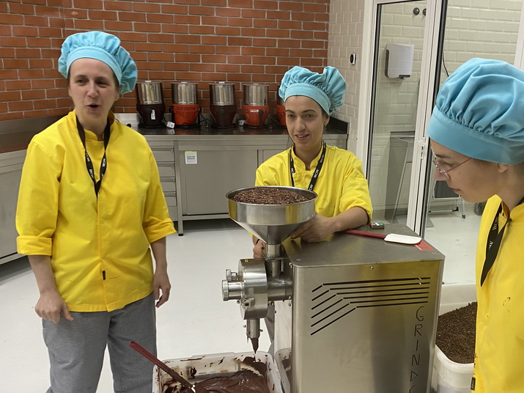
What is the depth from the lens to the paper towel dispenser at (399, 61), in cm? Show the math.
Edge pixels: (399, 43), (399, 78)
Physical size across the line of sight ≈ 28.5 cm
Size in the image = 78 - 43 = 35 px
Focal length ≈ 530 px
Distance = focal length × physical size / size in the image = 530 × 28.5 / 35 = 431.6 cm
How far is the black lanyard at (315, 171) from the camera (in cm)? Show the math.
Edge pixels: (323, 141), (290, 185)
Physical size across the line of sight ≈ 20.3 cm
Size in the image = √((323 - 290)² + (185 - 141)²) = 55 px
Distance = focal length × physical size / size in the image = 530 × 20.3 / 55 = 195.6 cm
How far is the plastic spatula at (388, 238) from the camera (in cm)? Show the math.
Edge pixels: (345, 231), (420, 242)
Physical size across the line of sight ≈ 20.9 cm
Size in the image = √((420 - 345)² + (242 - 231)²) = 76 px
Distance = focal length × physical size / size in the image = 530 × 20.9 / 76 = 145.8 cm
